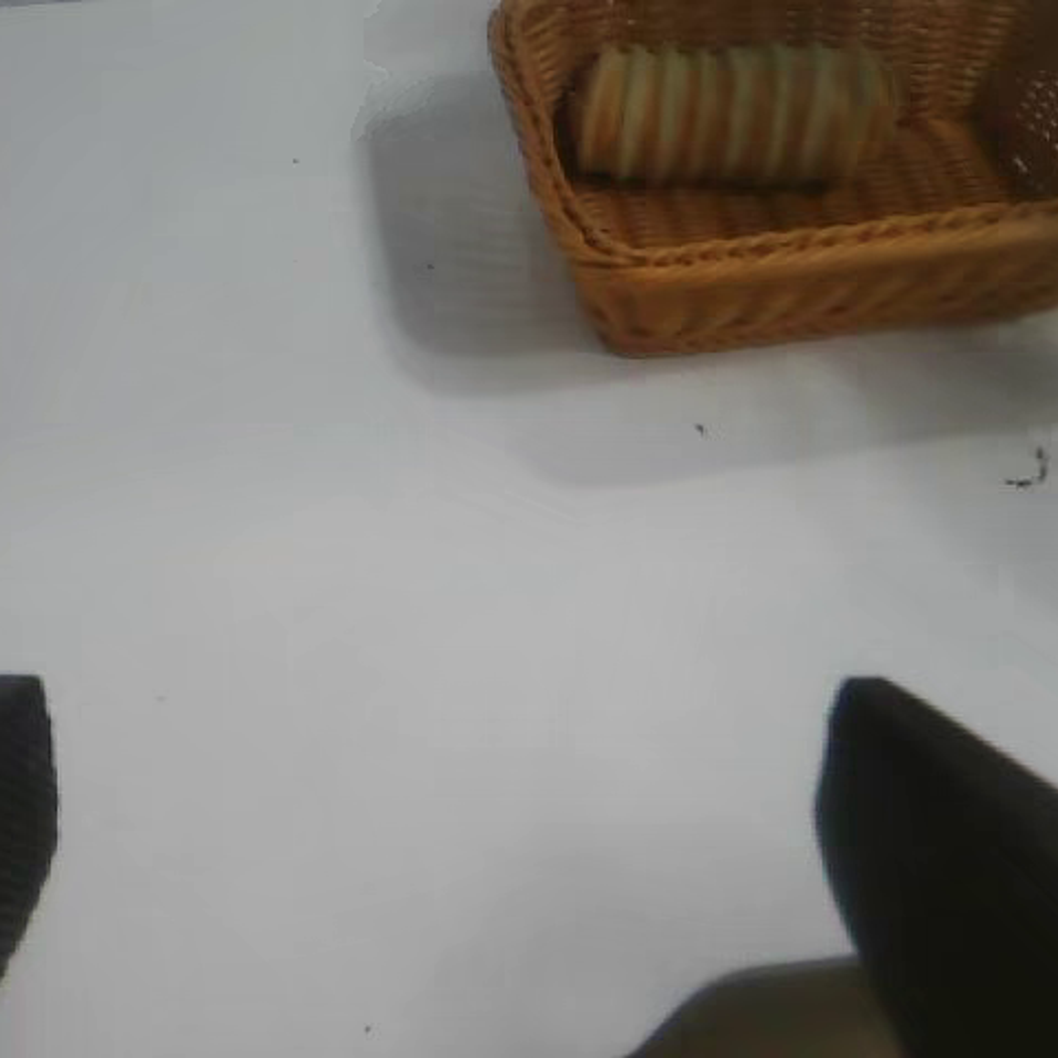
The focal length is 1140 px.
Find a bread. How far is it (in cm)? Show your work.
Location: (730, 109)
Edge pixels: (565, 116), (898, 116)
Size in pixels = 898 − 565 = 333 px
Real size ≈ 13.7 cm
Depth = focal length × real size / size in pixels = 1140 × 13.7 / 333 = 46.9 cm
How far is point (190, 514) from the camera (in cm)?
40.5
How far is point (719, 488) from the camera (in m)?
0.41
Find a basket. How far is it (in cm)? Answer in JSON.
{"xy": [790, 243], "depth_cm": 37.8}
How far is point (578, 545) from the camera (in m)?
0.40
